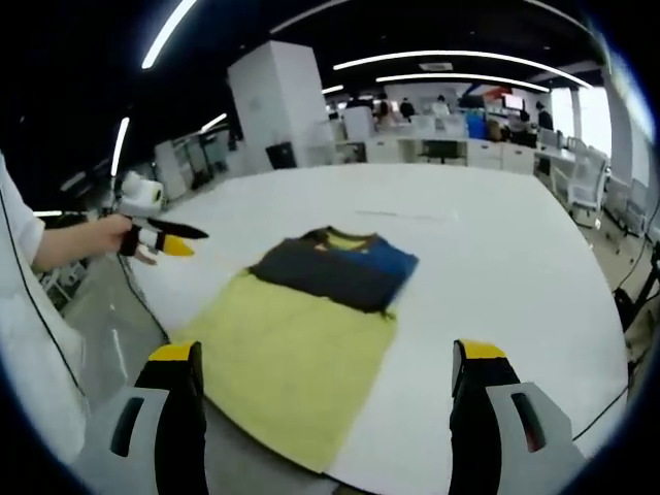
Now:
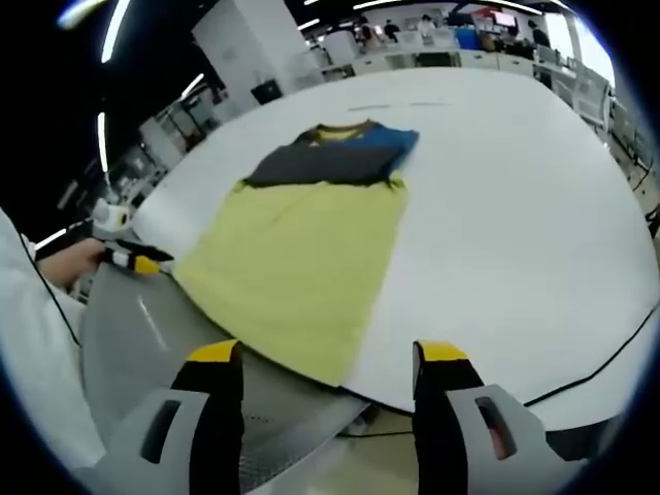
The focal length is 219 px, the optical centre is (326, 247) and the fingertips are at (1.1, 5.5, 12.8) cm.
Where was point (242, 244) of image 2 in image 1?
[244, 340]
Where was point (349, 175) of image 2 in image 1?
[350, 299]
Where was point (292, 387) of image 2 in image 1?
[278, 472]
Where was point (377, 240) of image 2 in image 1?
[366, 368]
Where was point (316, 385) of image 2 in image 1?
[300, 471]
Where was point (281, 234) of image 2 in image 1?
[282, 342]
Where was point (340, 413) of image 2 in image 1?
[314, 493]
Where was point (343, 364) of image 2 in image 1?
[326, 456]
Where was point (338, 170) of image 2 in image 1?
[341, 291]
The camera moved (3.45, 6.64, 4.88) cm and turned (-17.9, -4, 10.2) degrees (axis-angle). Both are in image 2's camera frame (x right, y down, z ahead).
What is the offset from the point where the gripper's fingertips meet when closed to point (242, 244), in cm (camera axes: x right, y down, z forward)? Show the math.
Match in image 1: (244, 340)
Lens distortion: too large to triangulate
Depth: about 31.1 cm
Right of the camera: about -12.5 cm
Down from the camera: about -0.5 cm
From the fingertips = (right, down, depth) - fingertips = (-12.5, -0.5, 31.1) - (1.1, 5.5, 12.8) = (-13.6, -6.0, 18.3) cm
Would the fingertips close on that exact spot? no
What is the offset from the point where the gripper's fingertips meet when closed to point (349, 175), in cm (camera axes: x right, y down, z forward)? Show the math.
Match in image 1: (350, 299)
Lens distortion: too large to triangulate
Depth: about 30.1 cm
Right of the camera: about 3.2 cm
Down from the camera: about -10.3 cm
From the fingertips = (right, down, depth) - fingertips = (3.2, -10.3, 30.1) - (1.1, 5.5, 12.8) = (2.1, -15.8, 17.3) cm
Would the fingertips close on that exact spot? no
